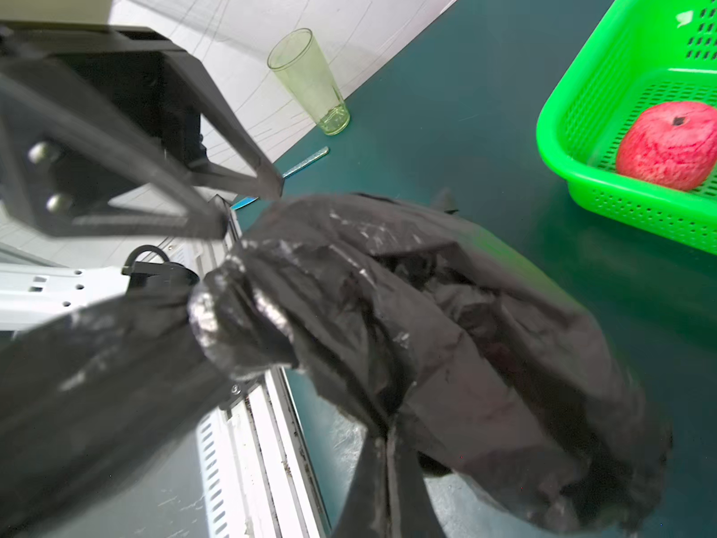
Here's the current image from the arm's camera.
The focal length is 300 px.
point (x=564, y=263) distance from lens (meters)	0.307
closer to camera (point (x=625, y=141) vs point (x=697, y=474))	point (x=697, y=474)
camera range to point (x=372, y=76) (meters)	0.606
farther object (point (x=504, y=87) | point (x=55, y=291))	point (x=504, y=87)
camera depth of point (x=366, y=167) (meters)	0.500
